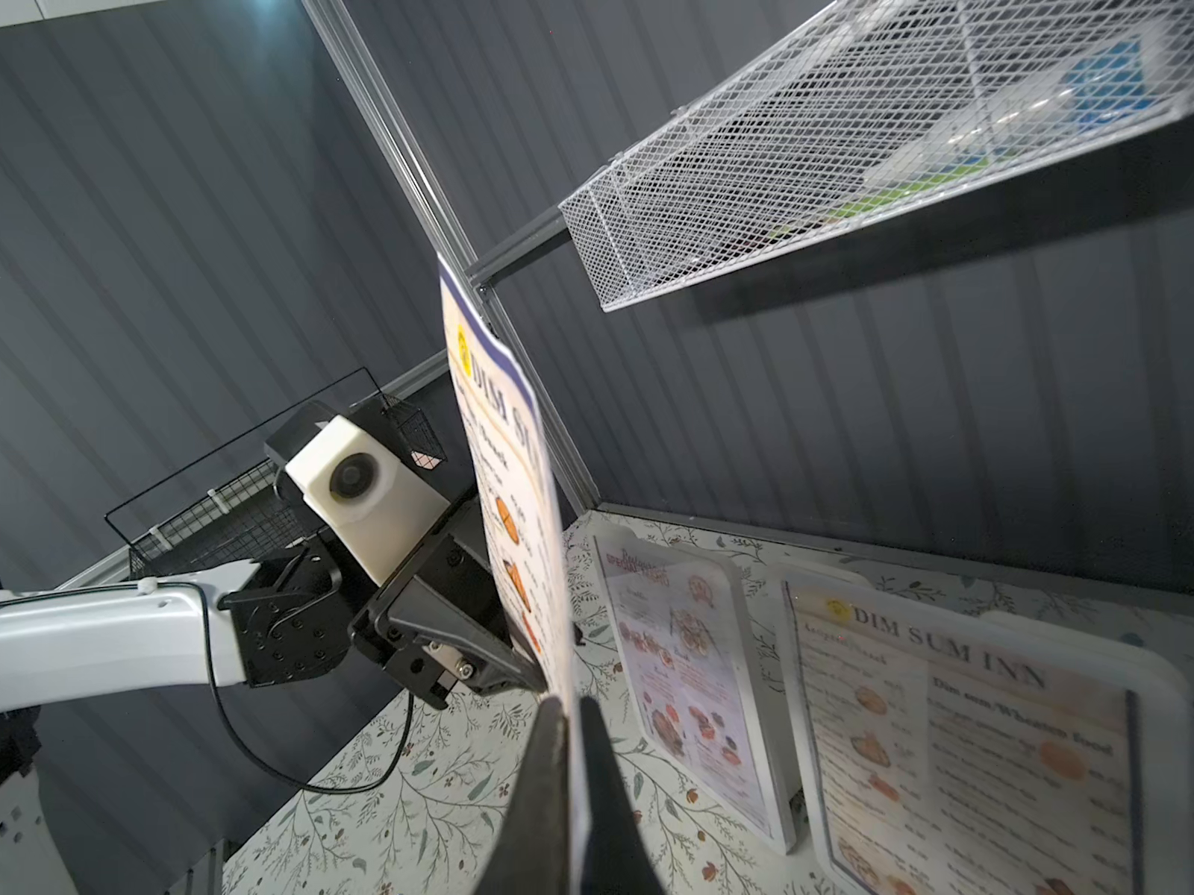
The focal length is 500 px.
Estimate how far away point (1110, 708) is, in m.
0.188
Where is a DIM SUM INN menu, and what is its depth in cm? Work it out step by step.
Pixel: (674, 591)
Edge pixels: (652, 543), (751, 830)
Span in pixels = sqrt((751 - 652)^2 + (830 - 543)^2) = 304 px
Real span: about 22.1 cm
Distance = focal length * real span / span in pixels = 500 * 22.1 / 304 = 36.3 cm
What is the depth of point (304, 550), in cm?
32.9
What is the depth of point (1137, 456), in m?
0.378
